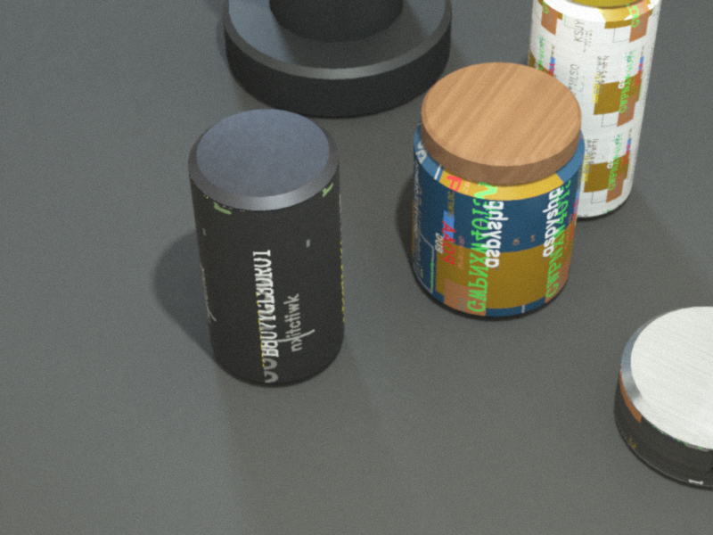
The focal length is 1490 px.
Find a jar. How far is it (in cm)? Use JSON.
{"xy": [496, 188], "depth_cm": 67.9}
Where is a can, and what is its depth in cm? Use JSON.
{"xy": [269, 243], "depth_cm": 64.2}
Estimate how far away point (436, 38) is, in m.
0.850
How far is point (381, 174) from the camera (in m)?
0.818
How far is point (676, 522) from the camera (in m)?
0.656
